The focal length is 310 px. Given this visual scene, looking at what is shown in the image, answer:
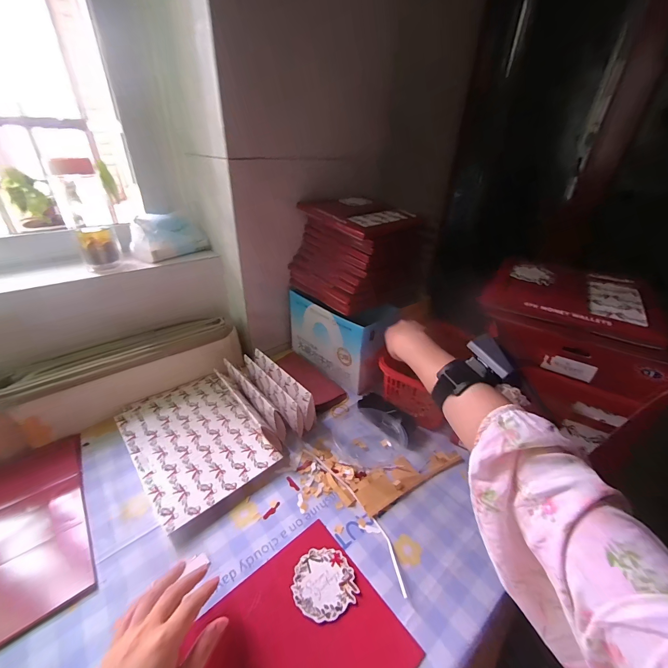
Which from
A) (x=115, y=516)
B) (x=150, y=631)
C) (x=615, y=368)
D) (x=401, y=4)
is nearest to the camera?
(x=150, y=631)

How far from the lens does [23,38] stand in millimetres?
681

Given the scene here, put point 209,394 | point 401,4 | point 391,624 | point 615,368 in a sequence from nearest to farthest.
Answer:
1. point 391,624
2. point 615,368
3. point 209,394
4. point 401,4

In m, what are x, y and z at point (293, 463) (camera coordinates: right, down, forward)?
(-0.064, 0.206, 0.499)

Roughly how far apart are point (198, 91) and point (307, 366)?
537 mm

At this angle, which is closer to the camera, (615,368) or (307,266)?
(615,368)

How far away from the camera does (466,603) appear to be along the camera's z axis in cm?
35.6

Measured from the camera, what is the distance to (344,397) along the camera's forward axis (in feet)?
2.08

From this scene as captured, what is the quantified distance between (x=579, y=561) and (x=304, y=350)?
58.4cm

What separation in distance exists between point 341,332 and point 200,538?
0.38m

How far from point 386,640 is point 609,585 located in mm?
234

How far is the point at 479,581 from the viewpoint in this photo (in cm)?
37.7

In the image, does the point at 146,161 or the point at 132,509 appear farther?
the point at 146,161

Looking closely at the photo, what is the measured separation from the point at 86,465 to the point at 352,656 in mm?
455

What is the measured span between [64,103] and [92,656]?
1.06 meters

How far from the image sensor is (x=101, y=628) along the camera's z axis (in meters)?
0.33

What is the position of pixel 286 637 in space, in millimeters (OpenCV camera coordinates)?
(-48, 309, 319)

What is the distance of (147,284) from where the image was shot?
2.611 feet

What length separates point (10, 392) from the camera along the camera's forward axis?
1.583 feet

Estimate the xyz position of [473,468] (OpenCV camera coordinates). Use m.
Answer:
(0.130, 0.125, 0.292)

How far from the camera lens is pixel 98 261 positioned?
0.58 metres

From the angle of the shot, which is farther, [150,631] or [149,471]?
[149,471]

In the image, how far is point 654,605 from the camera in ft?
0.61
